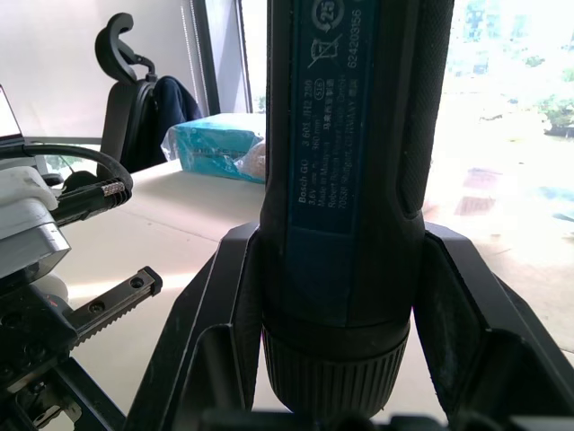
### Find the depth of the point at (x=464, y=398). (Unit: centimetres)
Approx. 6.3 centimetres

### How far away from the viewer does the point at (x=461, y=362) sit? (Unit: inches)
Approx. 2.5 inches

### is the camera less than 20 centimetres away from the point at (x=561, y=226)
No

